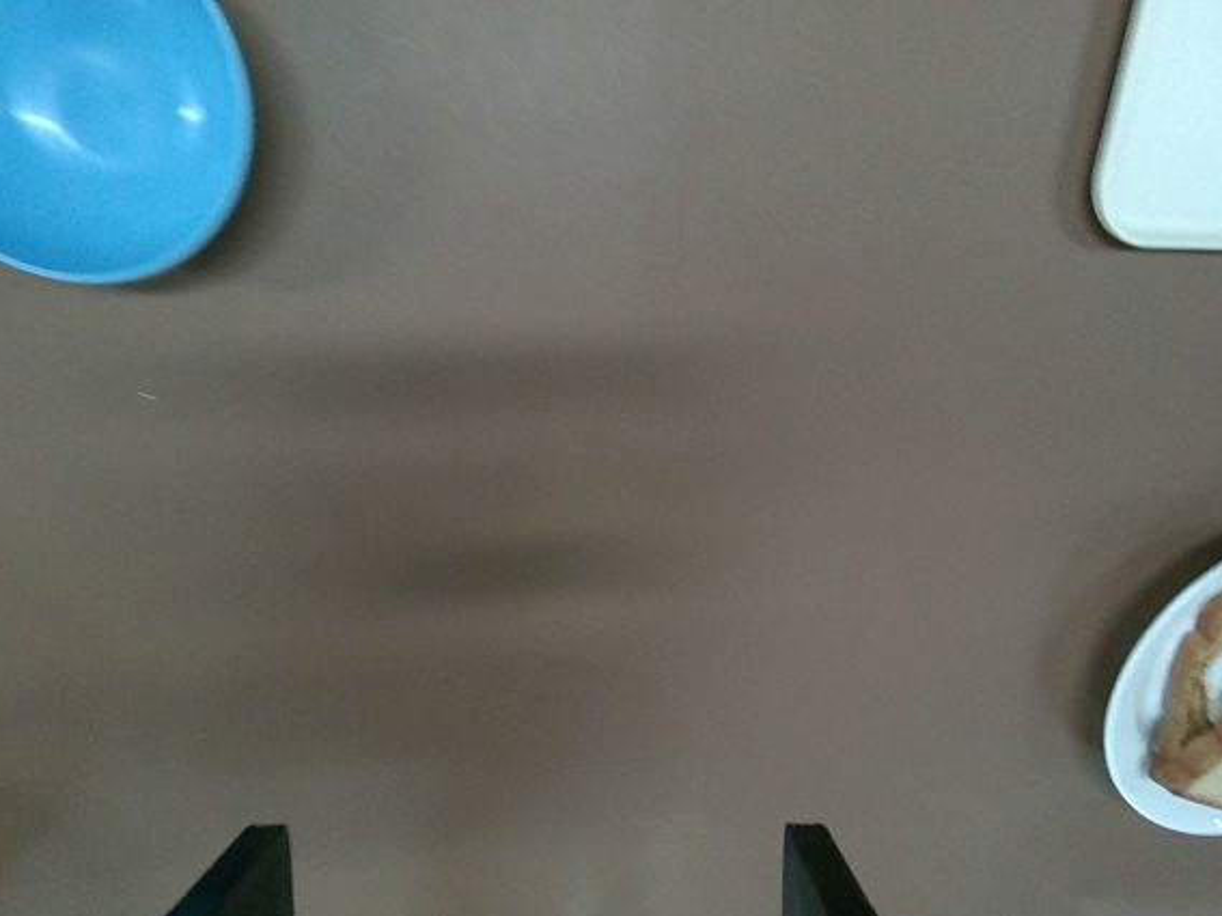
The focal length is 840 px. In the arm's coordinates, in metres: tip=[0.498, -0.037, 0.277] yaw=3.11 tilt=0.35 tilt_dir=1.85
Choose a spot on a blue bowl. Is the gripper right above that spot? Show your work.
Blue bowl: pixel (76, 134)
Spot straight below the gripper: (507, 423)
Offset right in the image: about -0.170 m
Offset up in the image: about 0.137 m
Image right, in the arm's axes = (cos(yaw), sin(yaw)) = (cos(3.11), sin(3.11)) = (-1.000, 0.032)
Image up, in the arm's axes = (-sin(yaw), cos(yaw)) = (-0.032, -1.000)
Move = offset right * image right + offset up * image up = -0.170 * (-1.000, 0.032) + 0.137 * (-0.032, -1.000) = (0.166, -0.142) m
Goal = tip + move = (0.498, -0.037) + (0.166, -0.142) = (0.664, -0.179) m
Distance to move = sqrt(0.166^2 + (-0.142)^2) = 0.218 m
Lined up (within 0.02 m)? 0.218 >= 0.02, so no
